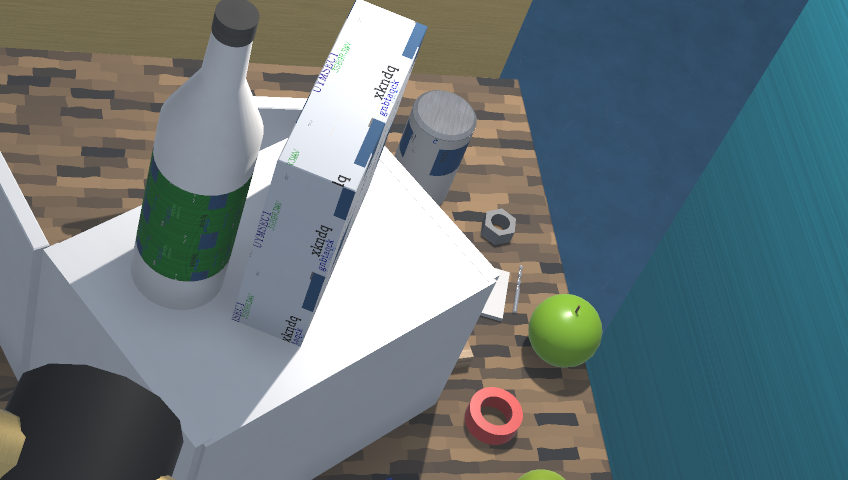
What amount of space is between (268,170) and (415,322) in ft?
0.623

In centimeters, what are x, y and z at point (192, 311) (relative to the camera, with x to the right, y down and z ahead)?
(-18.5, 5.7, 130.2)

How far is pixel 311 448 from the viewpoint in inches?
55.38

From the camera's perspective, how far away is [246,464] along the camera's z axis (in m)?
1.325

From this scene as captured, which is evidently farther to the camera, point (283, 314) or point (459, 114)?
point (459, 114)

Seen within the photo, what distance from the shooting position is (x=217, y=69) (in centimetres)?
111.3

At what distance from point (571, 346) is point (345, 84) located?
471 mm

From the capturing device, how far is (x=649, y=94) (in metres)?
3.076

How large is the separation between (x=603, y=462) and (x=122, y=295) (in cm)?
52.3

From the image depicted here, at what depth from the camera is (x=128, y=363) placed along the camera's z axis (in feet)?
4.142

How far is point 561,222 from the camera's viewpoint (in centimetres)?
282.9

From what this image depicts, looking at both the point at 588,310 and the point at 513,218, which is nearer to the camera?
the point at 588,310

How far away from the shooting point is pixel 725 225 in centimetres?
200.5

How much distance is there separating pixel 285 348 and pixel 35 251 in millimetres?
215

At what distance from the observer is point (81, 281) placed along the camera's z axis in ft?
4.239

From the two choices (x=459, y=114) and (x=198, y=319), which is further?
(x=459, y=114)

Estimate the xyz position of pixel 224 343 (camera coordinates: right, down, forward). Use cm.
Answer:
(-15.8, 8.2, 129.2)

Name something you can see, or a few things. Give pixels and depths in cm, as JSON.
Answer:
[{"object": "can", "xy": [436, 140], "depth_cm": 160.5}, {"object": "box", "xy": [326, 171], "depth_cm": 115.4}]
